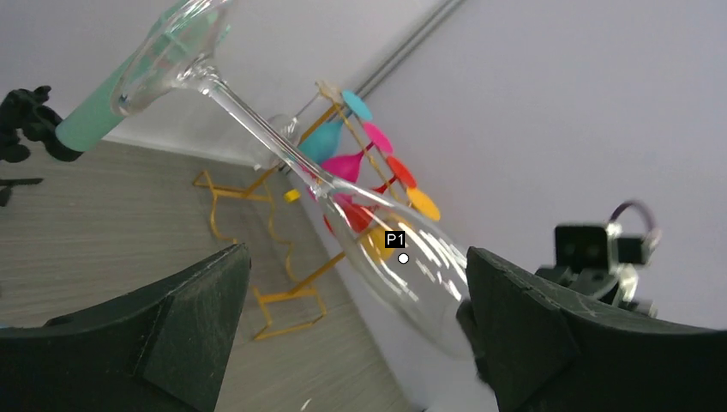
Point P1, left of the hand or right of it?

right

